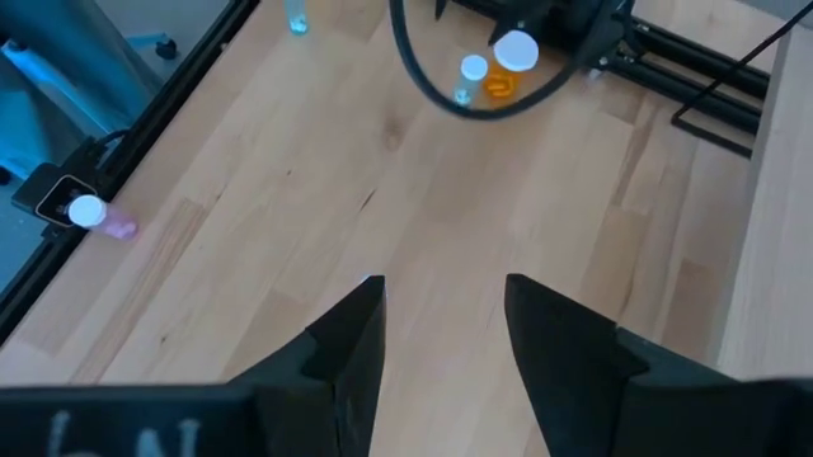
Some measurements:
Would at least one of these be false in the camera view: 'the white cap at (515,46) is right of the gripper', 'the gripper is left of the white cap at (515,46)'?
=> No
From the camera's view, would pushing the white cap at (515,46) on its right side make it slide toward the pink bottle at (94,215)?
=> Yes
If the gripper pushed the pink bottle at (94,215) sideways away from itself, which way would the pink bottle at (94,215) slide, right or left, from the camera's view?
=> Left
